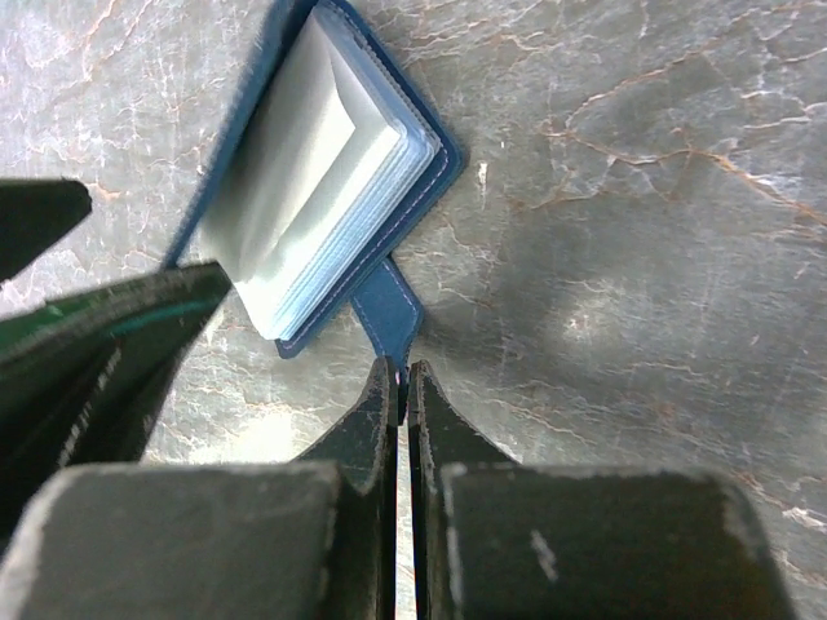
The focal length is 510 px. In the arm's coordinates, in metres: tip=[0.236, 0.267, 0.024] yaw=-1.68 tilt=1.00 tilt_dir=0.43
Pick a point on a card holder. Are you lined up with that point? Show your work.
Card holder: pixel (371, 283)
Spot straight below the gripper: (430, 365)
Gap right in the picture ≈ -0.022 m
Gap up in the picture ≈ 0.026 m
Picture right, in the arm's axes = (cos(yaw), sin(yaw)) = (cos(-1.68), sin(-1.68)) = (-0.109, -0.994)
Picture up, in the arm's axes = (-sin(yaw), cos(yaw)) = (0.994, -0.109)
Move = gap right × picture right + gap up × picture up = -0.022 × (-0.109, -0.994) + 0.026 × (0.994, -0.109) = (0.028, 0.019) m
Goal = tip + move = (0.236, 0.267) + (0.028, 0.019) = (0.264, 0.286) m
Distance to move = √(0.028² + 0.019²) = 0.034 m
Lined up (within 0.02 m)? 0.034 ≥ 0.02, so no
